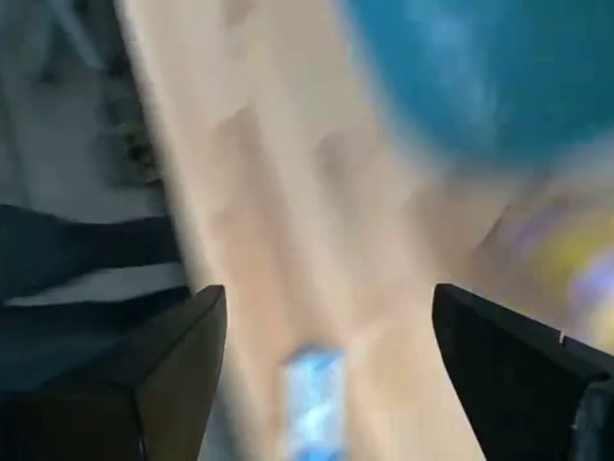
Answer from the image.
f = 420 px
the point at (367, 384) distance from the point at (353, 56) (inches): 9.3
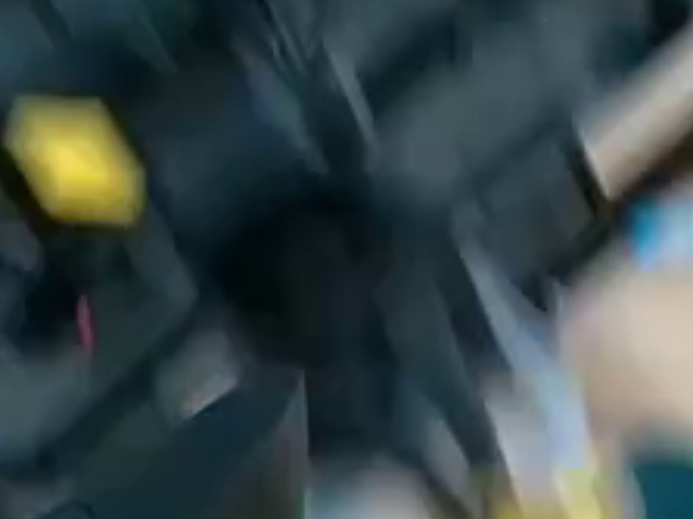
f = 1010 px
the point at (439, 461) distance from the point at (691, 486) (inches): 8.5
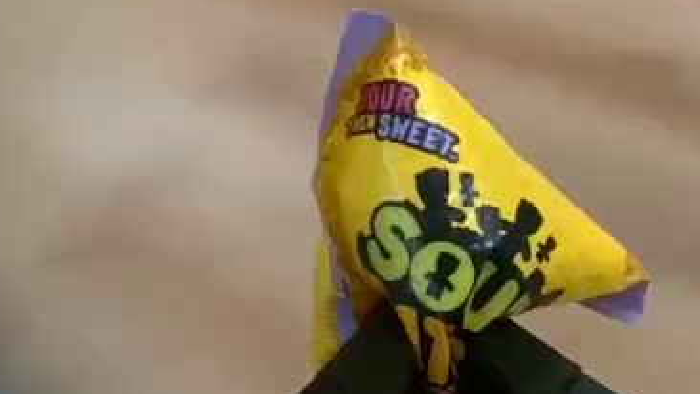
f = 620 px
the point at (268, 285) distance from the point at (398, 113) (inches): 6.8
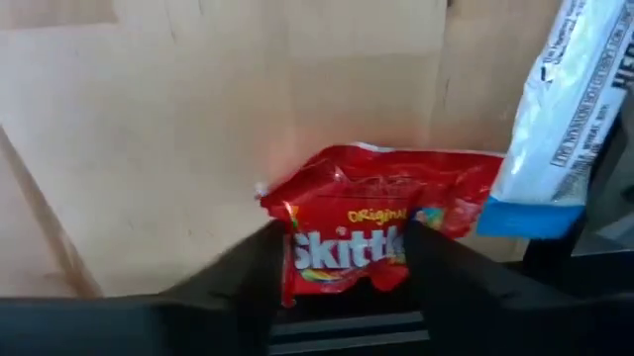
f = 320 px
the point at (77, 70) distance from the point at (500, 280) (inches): 4.9
